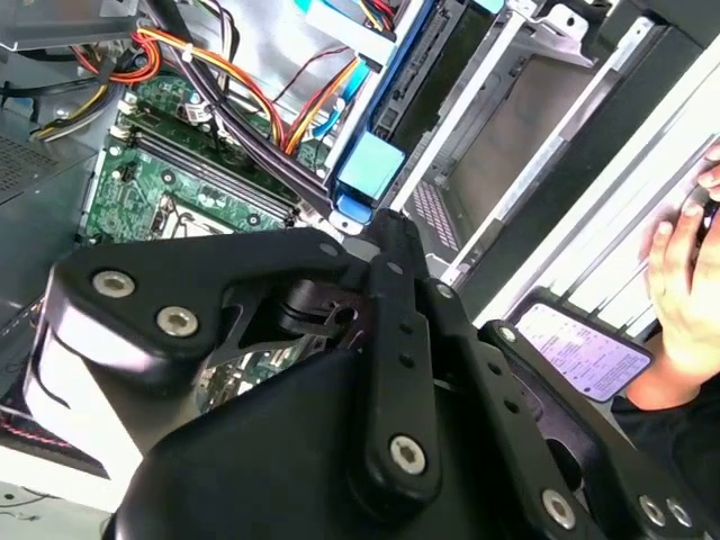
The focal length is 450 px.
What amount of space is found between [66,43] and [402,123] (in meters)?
0.178

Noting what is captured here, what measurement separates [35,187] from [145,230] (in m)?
0.099

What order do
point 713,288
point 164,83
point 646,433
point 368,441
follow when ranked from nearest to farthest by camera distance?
point 368,441 < point 164,83 < point 713,288 < point 646,433

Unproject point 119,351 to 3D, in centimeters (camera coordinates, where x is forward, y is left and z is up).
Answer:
(6.6, 3.6, -1.2)

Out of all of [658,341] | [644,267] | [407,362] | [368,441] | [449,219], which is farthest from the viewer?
[658,341]

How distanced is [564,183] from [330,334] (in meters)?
0.137

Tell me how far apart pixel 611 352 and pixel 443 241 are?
301mm

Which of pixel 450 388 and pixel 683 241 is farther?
pixel 683 241

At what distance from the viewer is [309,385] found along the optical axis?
78mm

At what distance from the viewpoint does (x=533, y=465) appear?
0.239 ft

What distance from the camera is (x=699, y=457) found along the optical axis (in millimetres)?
534

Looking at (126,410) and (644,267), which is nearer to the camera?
(126,410)

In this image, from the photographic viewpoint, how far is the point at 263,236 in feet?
0.347

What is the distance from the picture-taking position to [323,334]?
0.371 feet

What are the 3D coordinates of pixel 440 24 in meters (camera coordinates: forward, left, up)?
(0.183, -0.034, 0.101)

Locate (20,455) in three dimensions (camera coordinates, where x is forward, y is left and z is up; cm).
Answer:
(29.1, 22.4, -12.4)

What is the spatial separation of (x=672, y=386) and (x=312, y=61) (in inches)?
20.48

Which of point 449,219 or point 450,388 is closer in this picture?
point 450,388

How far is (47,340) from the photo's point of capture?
0.233 feet

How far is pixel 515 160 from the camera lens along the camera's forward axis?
0.264m

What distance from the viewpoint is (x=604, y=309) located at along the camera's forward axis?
17.21 inches

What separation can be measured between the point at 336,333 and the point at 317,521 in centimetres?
6.0

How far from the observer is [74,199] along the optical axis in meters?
0.357
